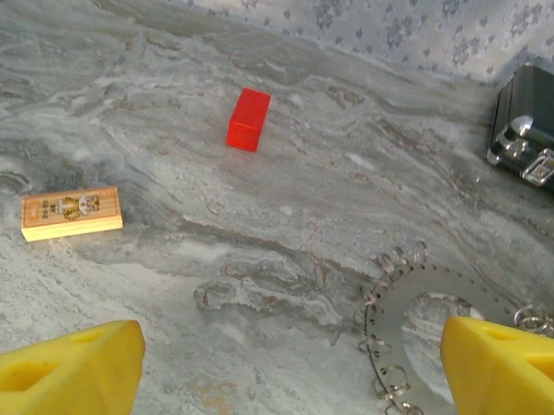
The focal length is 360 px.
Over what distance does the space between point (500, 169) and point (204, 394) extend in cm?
41.0

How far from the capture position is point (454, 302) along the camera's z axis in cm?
28.9

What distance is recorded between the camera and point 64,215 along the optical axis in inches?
9.68

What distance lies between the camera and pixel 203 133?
0.350 meters

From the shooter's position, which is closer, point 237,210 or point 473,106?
point 237,210

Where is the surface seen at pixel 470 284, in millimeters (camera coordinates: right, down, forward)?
(167, 66, 305)

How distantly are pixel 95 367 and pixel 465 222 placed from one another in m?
0.359

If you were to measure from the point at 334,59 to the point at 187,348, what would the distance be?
43.8 centimetres

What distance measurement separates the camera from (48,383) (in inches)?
2.53

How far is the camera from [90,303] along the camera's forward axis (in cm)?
22.8

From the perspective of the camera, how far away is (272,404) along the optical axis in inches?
8.42

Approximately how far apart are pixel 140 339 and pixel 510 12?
2.146ft

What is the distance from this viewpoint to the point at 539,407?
0.191 ft

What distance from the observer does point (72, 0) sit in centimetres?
45.3

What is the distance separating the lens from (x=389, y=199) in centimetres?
34.9

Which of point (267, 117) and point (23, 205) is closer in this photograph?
point (23, 205)

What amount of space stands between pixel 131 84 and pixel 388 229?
29.6 cm

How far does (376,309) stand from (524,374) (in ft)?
0.703

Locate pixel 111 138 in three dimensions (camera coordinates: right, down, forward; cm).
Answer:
(-14.6, -6.1, 32.0)

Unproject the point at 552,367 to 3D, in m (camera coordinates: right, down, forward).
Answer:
(0.055, 0.032, 0.070)

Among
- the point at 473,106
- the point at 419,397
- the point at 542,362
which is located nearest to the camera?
the point at 542,362

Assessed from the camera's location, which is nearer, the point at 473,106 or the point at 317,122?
the point at 317,122

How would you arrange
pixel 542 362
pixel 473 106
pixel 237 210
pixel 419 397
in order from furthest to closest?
1. pixel 473 106
2. pixel 237 210
3. pixel 419 397
4. pixel 542 362
